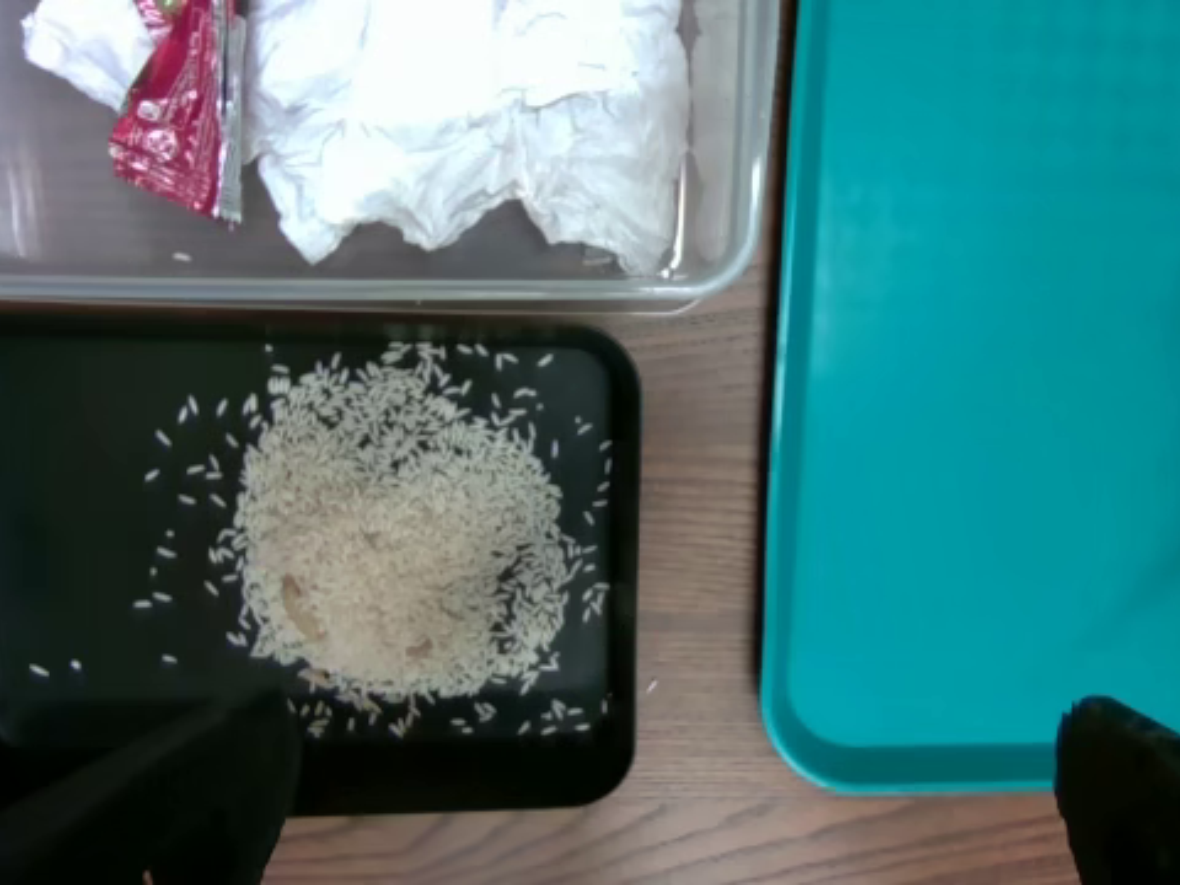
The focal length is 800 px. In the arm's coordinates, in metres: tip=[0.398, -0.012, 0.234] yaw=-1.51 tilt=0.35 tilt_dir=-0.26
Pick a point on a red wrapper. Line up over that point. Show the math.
Red wrapper: pixel (178, 126)
Where the gripper would land: (613, 454)
Gap right in the picture ≈ -0.139 m
Gap up in the picture ≈ 0.113 m
Picture right, in the arm's axes = (cos(yaw), sin(yaw)) = (cos(-1.51), sin(-1.51)) = (0.061, -0.998)
Picture up, in the arm's axes = (-sin(yaw), cos(yaw)) = (0.998, 0.061)
Move = gap right × picture right + gap up × picture up = -0.139 × (0.061, -0.998) + 0.113 × (0.998, 0.061) = (0.104, 0.146) m
Goal = tip + move = (0.398, -0.012) + (0.104, 0.146) = (0.502, 0.134) m
Length of the move = √(0.104² + 0.146²) = 0.179 m
Lined up already (within 0.02 m)? 0.179 ≥ 0.02, so no
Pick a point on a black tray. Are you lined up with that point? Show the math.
Black tray: pixel (70, 384)
Where the gripper would land: (613, 454)
Gap right in the picture ≈ -0.209 m
Gap up in the picture ≈ 0.029 m
Picture right, in the arm's axes = (cos(yaw), sin(yaw)) = (cos(-1.51), sin(-1.51)) = (0.061, -0.998)
Picture up, in the arm's axes = (-sin(yaw), cos(yaw)) = (0.998, 0.061)
Move = gap right × picture right + gap up × picture up = -0.209 × (0.061, -0.998) + 0.029 × (0.998, 0.061) = (0.016, 0.210) m
Goal = tip + move = (0.398, -0.012) + (0.016, 0.210) = (0.414, 0.198) m
Length of the move = √(0.016² + 0.210²) = 0.211 m
Lined up (within 0.02 m)? 0.211 ≥ 0.02, so no
